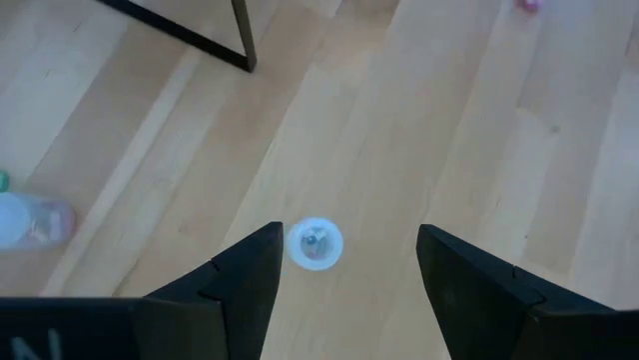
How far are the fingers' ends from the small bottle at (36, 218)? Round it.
From the fingertips, the distance to the small bottle at (36, 218) comes to 20 centimetres.

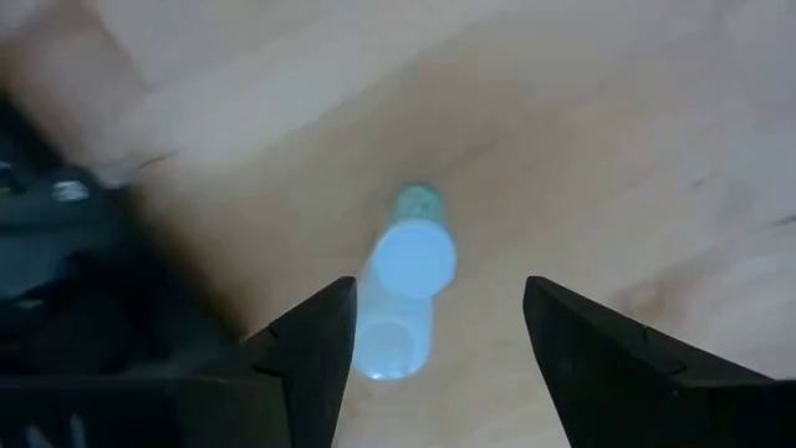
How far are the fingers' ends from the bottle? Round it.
From the fingertips, the distance to the bottle comes to 2 centimetres.

